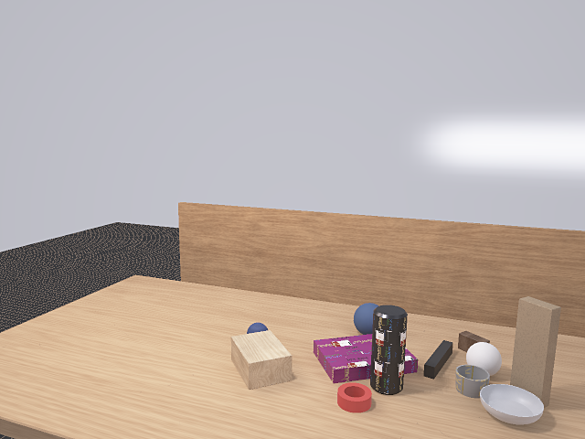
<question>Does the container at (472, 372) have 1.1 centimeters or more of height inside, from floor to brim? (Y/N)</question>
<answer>Y</answer>
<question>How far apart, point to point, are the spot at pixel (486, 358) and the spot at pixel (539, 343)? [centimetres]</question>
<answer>10.3</answer>
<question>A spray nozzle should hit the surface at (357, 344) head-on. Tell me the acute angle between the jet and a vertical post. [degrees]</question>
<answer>0</answer>
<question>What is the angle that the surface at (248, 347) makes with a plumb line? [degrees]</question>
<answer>90</answer>
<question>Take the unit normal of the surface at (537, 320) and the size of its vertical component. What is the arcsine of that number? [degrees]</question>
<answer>0</answer>
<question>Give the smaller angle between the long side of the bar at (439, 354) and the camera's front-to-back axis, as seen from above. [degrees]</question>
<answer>34</answer>
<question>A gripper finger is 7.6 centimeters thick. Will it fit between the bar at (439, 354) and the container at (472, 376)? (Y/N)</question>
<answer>N</answer>
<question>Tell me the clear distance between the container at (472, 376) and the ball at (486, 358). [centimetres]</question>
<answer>0.9</answer>
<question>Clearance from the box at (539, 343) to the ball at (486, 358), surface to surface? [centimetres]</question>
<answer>3.3</answer>
